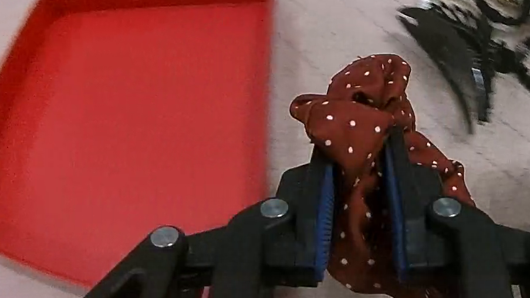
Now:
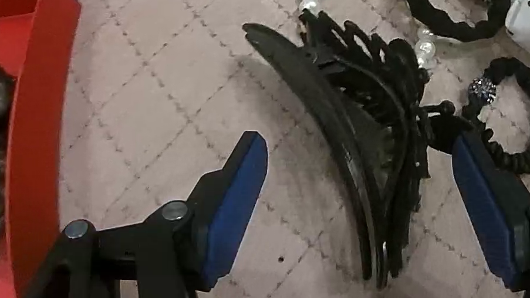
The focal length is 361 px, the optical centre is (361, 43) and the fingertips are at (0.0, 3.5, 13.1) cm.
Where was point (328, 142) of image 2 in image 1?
[443, 71]
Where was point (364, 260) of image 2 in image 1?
[467, 126]
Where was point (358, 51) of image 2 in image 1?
[458, 23]
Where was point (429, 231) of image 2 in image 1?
[499, 118]
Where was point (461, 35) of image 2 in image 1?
[507, 22]
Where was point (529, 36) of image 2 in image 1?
out of view
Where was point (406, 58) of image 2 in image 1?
[481, 25]
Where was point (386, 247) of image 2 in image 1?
[479, 115]
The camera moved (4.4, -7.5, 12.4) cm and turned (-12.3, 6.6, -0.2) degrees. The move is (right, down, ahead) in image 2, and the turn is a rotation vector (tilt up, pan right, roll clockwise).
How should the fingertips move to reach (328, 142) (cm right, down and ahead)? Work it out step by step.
In image 1: (443, 71)
Lens distortion: small
With the camera's turn undone = (443, 71) rotated by (12.3, -6.6, 0.2) degrees = (400, -7)
Shift in y = -7 − 142 = -149 px
Pixels from centre = -7 − 43 = -50 px
Depth = (focal length × move down − pixels from centre × move ahead) ÷ shift = (361 × (-7.5) − (-50) × 12.4) ÷ (-149) = (-2707.5 − (-620)) ÷ (-149) = -2087.5 ÷ (-149) = 14.0 cm
Right of the camera = (x − centre x) × depth ÷ focal length = (328 − 361) × 14.0 ÷ 361 = -1.3 cm
Down from the camera = (y − centre y) × depth ÷ focal length = (142 − 43) × 14.0 ÷ 361 = 3.8 cm
From the fingertips = (right, down, depth) − fingertips = (-1.3, 3.8, 14.0) − (0.0, 3.5, 13.1) = (-1.3, 0.3, 0.9) cm
If I closed now, would that point be between the fingertips? maybe
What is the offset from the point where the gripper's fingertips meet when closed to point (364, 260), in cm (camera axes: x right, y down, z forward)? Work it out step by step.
In image 1: (467, 126)
Lens distortion: too large to triangulate
Estimated depth ≈ 11.9 cm
Right of the camera ≈ 0.1 cm
Down from the camera ≈ 8.2 cm
From the fingertips = (right, down, depth) − fingertips = (0.1, 8.2, 11.9) − (0.0, 3.5, 13.1) = (0.1, 4.7, -1.2) cm
If I closed now, would that point be between the fingertips? no
